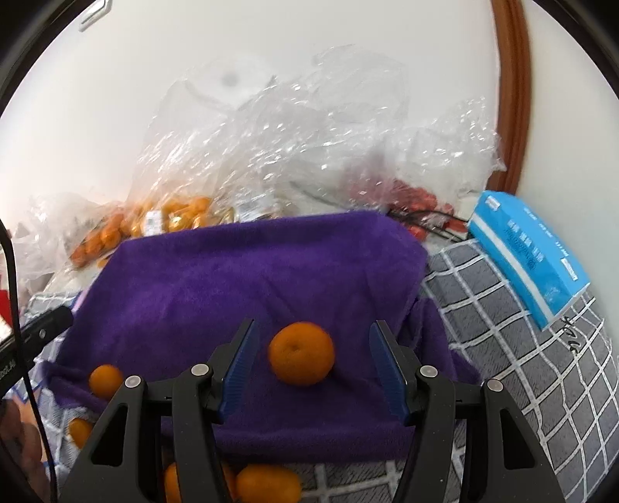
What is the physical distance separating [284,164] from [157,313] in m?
0.20

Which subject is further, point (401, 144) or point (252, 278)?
point (401, 144)

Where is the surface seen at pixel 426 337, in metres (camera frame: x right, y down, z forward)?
(0.072, 0.047, 0.136)

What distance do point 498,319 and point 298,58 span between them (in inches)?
16.18

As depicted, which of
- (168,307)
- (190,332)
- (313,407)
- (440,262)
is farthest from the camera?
(440,262)

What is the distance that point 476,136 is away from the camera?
9.87 inches

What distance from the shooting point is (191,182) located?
0.947 feet

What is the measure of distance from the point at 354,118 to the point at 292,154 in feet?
0.25

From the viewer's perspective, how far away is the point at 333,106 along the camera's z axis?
18.1 cm

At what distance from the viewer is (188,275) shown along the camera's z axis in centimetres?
23.3

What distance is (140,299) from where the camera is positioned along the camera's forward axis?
0.21 meters

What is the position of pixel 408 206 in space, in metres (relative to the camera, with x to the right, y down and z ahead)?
(0.116, -0.070, 0.271)

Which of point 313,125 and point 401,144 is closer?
point 313,125

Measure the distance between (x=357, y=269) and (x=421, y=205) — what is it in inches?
5.19

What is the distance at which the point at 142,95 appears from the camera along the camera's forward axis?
9.56 inches

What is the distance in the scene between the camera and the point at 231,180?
27.6 cm

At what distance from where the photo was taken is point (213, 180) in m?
0.29
